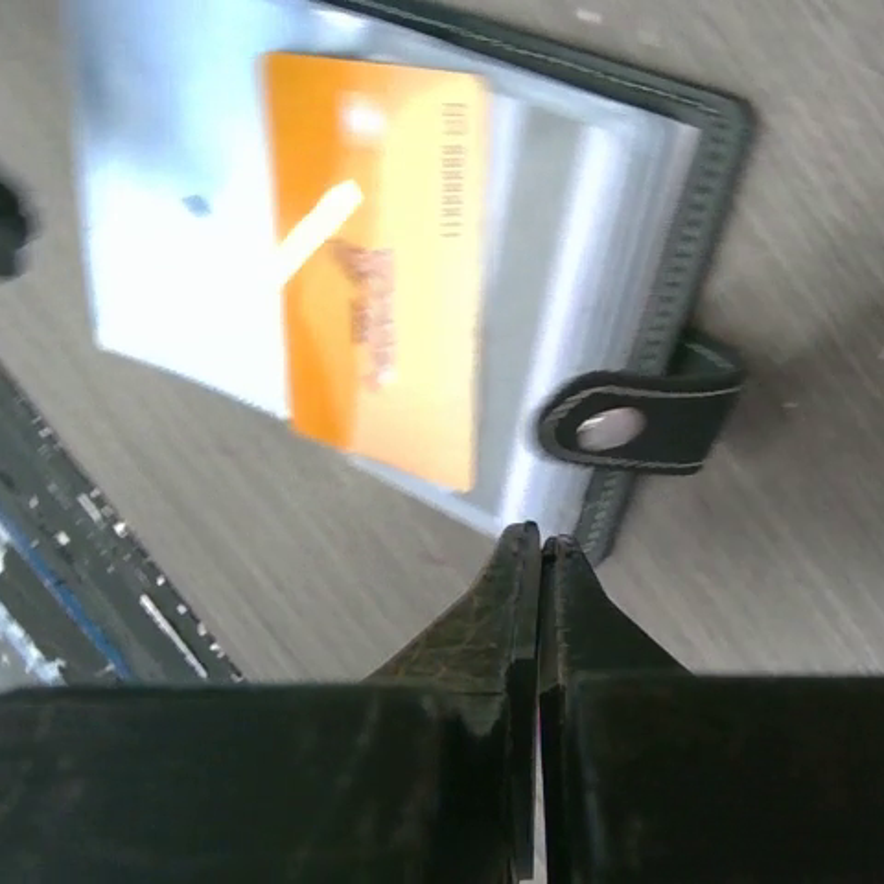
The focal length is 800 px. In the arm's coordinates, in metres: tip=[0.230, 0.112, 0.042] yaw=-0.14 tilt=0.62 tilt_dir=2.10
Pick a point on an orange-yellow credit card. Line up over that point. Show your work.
Orange-yellow credit card: pixel (374, 124)
Going straight down, the gripper lands at: (591, 494)
Error right in the image ≈ -0.043 m
Error up in the image ≈ 0.074 m
Image right, in the arm's axes = (cos(yaw), sin(yaw)) = (cos(-0.14), sin(-0.14)) = (0.990, -0.140)
Image up, in the arm's axes = (-sin(yaw), cos(yaw)) = (0.140, 0.990)
Move = error right × image right + error up × image up = -0.043 × (0.990, -0.140) + 0.074 × (0.140, 0.990) = (-0.032, 0.079) m
Goal = tip + move = (0.230, 0.112) + (-0.032, 0.079) = (0.198, 0.191) m
Distance to move = √((-0.032)² + 0.079²) = 0.085 m
Lined up to begin with (within 0.02 m)? 0.085 ≥ 0.02, so no
